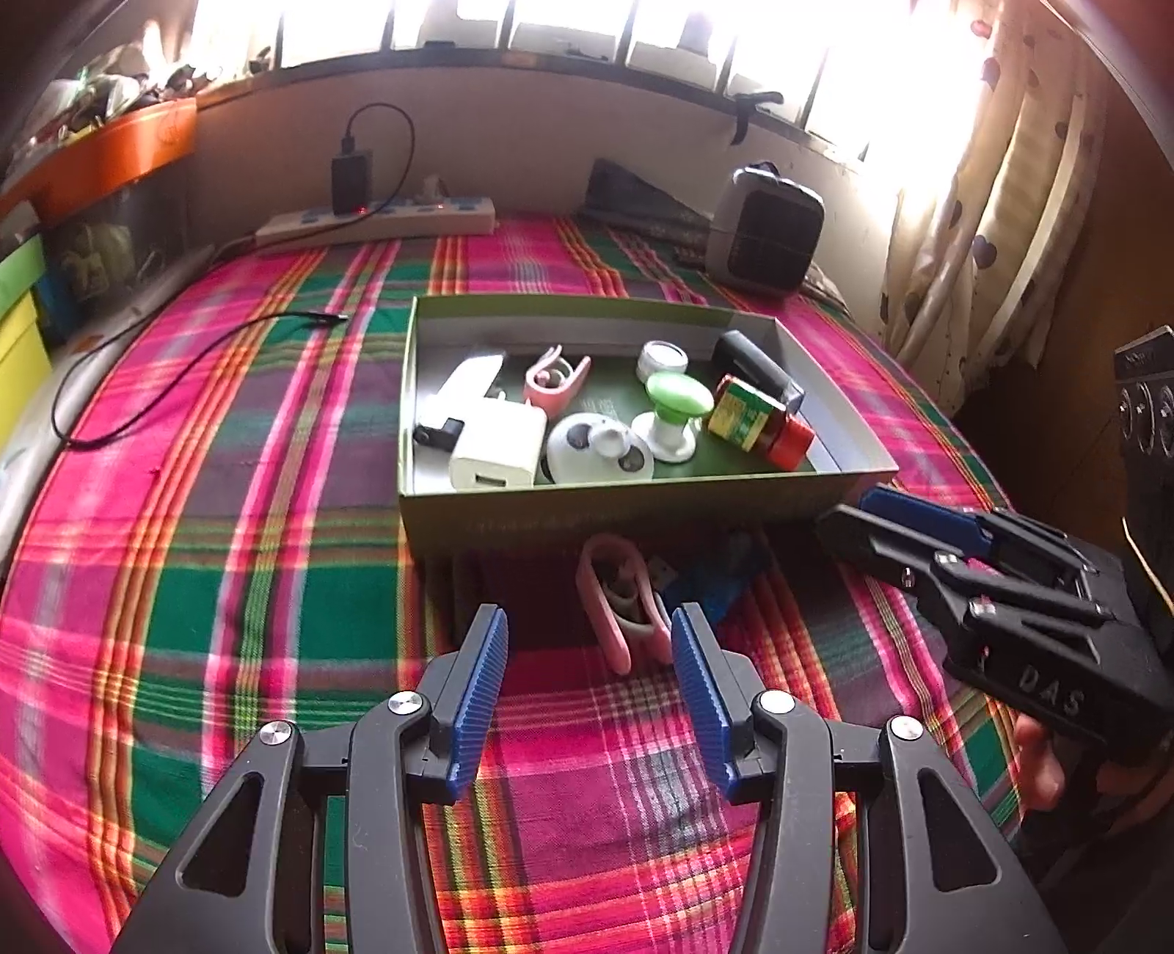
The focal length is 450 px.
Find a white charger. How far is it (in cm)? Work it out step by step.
Location: (499, 445)
Edges: (458, 441), (540, 455)
Span in the image = √((540 − 458)² + (455 − 441)²) = 83 px
Physical span ≈ 3.3 cm
Depth = focal length × physical span ÷ span in the image = 450 × 3.3 ÷ 83 = 17.9 cm
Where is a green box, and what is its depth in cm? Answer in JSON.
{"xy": [727, 488], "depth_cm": 16.7}
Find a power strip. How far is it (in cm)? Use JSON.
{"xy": [454, 216], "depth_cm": 37.1}
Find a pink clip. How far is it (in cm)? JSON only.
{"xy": [552, 385], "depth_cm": 22.5}
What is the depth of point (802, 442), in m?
0.21
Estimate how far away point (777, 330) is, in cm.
28.3
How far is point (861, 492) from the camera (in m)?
0.21
